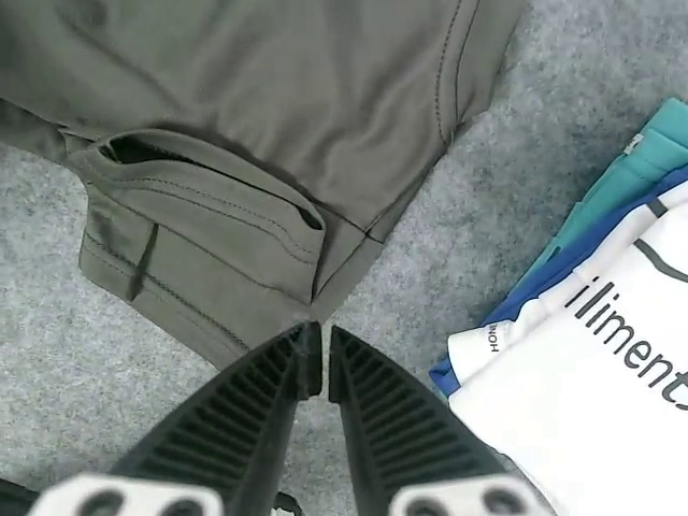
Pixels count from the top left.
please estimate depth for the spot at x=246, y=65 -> 22.1 centimeters
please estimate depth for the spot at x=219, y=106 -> 22.4 centimeters
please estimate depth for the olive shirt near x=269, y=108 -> 22.5 centimeters
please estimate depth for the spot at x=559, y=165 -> 23.7 centimeters
